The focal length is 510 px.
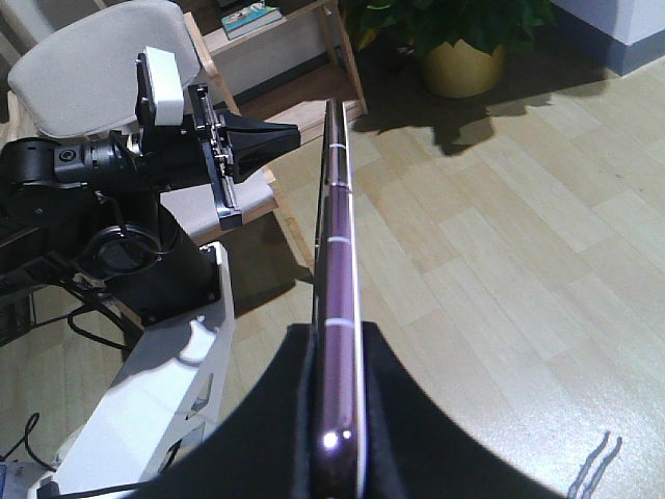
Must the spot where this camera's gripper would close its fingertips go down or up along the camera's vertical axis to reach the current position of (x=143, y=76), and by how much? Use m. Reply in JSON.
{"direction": "up", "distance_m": 0.148}

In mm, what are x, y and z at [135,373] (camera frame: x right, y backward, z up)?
(-198, -516, -141)

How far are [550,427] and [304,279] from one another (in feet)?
2.411

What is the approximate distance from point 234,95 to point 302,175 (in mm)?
492

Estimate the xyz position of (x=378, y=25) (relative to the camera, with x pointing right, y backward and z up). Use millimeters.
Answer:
(123, -1412, 568)

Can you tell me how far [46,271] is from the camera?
0.416 meters

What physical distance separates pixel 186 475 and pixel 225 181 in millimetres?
387

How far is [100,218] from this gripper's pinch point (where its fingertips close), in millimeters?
352

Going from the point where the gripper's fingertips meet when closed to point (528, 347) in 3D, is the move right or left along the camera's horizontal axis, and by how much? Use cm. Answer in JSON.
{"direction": "right", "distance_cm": 46.5}

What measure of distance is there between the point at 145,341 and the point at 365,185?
1256 millimetres

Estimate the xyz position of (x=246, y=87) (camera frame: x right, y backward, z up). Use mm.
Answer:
(-345, -2042, 576)

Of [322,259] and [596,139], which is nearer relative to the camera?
[322,259]

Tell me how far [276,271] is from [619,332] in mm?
911

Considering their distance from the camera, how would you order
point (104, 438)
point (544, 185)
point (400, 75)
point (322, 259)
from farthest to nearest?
1. point (400, 75)
2. point (544, 185)
3. point (104, 438)
4. point (322, 259)

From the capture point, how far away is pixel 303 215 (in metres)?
1.699

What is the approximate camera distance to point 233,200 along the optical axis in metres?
0.435

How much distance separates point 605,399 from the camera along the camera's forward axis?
1.128m

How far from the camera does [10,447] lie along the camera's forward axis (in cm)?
143.1

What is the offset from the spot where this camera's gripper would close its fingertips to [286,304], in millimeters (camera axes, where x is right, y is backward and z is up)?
(-137, -1354, -175)

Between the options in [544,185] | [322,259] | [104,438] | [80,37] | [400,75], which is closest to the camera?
[322,259]

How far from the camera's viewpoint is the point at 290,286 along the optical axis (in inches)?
59.37

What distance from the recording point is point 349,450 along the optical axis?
8.0cm

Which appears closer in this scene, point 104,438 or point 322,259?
point 322,259

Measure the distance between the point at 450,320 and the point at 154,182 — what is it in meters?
1.042

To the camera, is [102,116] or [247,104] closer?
[102,116]

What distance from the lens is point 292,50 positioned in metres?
2.009

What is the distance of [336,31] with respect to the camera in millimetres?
1948
